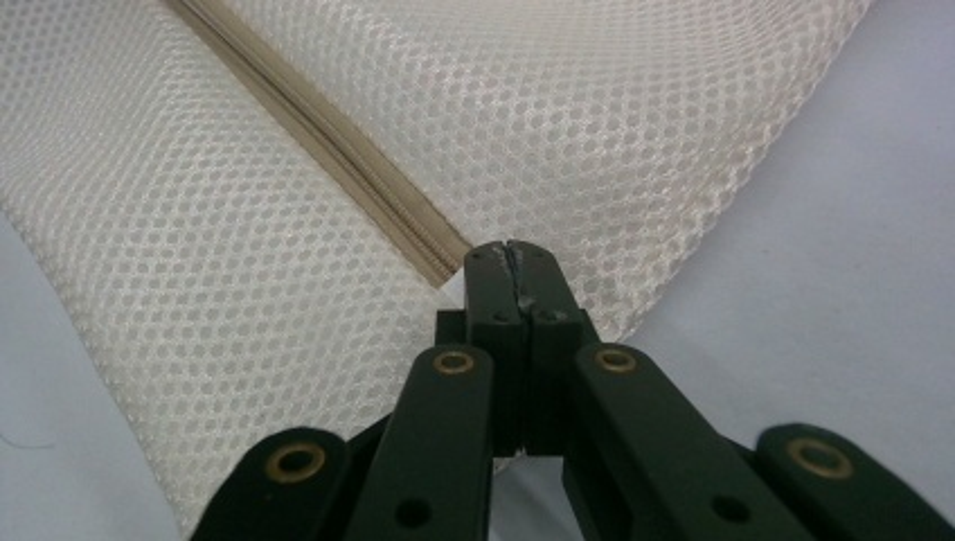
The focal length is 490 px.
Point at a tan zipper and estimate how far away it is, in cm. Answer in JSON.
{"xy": [433, 244], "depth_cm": 10.6}
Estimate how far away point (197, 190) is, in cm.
12.3
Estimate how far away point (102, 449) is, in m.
0.124
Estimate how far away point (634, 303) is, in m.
0.092
